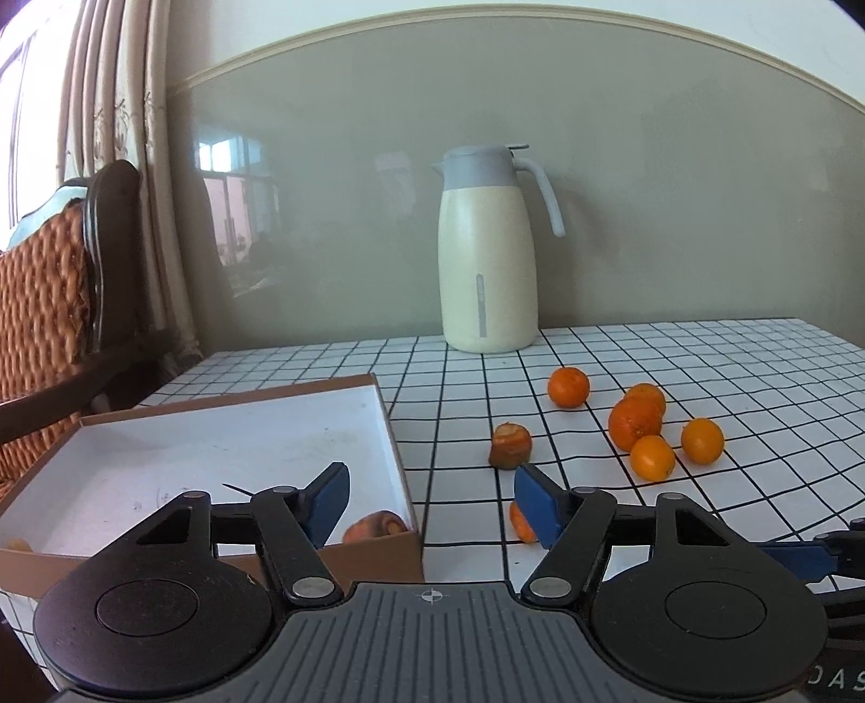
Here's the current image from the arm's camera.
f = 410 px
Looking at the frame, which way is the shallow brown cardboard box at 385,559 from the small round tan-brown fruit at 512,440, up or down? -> down
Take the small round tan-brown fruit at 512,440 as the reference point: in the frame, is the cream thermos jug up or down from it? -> up
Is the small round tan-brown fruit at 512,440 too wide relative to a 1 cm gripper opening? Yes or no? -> yes
